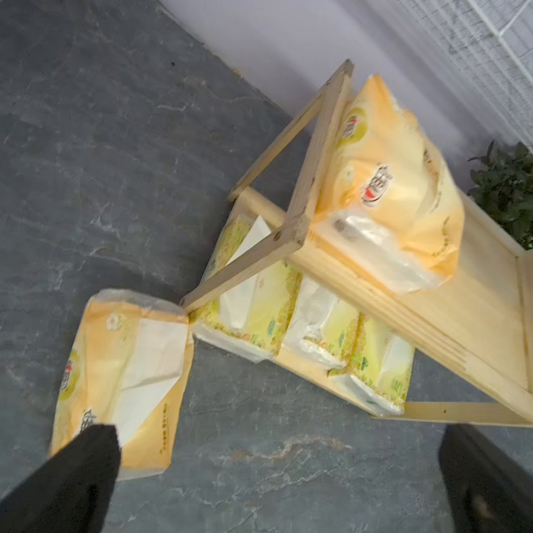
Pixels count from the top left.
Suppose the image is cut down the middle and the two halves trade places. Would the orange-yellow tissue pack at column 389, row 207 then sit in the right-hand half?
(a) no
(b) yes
a
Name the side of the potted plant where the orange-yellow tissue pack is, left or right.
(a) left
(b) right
a
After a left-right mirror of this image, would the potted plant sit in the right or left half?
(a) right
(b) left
b
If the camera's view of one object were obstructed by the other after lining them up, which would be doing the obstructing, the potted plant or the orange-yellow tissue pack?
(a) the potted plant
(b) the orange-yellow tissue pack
b
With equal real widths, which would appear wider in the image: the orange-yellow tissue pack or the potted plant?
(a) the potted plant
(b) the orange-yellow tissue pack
b
